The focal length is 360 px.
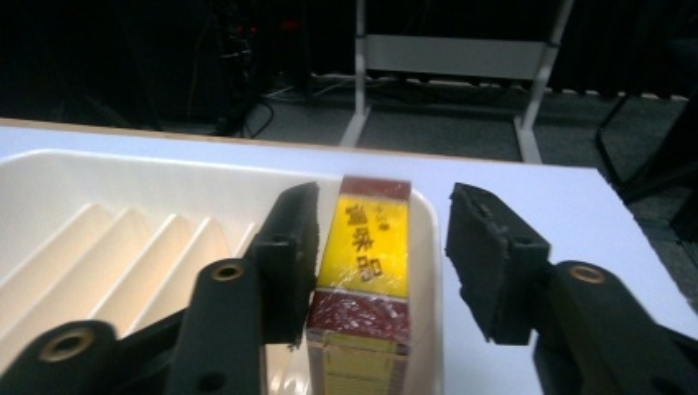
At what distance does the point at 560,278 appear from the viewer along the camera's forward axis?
66 mm

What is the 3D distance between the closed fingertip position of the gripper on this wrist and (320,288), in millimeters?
37

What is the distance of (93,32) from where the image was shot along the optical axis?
3.941ft

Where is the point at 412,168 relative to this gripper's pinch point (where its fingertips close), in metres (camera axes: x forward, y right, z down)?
(0.226, 0.052, -0.033)

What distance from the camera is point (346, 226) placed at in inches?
3.85

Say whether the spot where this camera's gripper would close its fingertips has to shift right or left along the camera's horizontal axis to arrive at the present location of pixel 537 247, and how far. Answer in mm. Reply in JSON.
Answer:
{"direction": "right", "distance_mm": 29}

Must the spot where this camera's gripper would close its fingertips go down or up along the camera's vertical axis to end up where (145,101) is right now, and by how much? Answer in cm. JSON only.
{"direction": "up", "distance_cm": 36.5}

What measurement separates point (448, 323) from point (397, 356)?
145 mm

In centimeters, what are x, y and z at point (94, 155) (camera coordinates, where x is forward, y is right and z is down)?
(19.7, -14.0, -2.3)

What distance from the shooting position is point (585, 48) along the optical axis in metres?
1.773

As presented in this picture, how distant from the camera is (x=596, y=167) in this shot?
1.487 m

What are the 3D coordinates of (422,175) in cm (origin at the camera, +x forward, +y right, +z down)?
(33.1, 6.8, -2.0)

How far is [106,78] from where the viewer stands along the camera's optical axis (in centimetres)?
130.8

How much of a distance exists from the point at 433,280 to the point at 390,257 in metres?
0.038

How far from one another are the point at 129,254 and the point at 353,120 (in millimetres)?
1549

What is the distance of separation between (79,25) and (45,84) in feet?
0.795

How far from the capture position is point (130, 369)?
0.198 feet

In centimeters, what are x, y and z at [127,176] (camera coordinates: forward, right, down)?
(19.9, -12.3, -1.1)

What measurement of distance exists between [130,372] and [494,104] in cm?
204.5

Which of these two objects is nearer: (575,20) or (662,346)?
(662,346)

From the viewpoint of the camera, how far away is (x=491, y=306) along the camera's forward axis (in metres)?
0.079

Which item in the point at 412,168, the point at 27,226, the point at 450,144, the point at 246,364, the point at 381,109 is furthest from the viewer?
the point at 381,109

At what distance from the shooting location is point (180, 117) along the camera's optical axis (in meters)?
1.516

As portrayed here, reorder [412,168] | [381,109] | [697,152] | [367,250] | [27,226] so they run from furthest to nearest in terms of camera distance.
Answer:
[381,109]
[697,152]
[412,168]
[27,226]
[367,250]

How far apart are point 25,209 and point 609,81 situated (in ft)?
7.629

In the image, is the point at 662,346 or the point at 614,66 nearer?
the point at 662,346

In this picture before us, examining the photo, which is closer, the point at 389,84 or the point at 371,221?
the point at 371,221
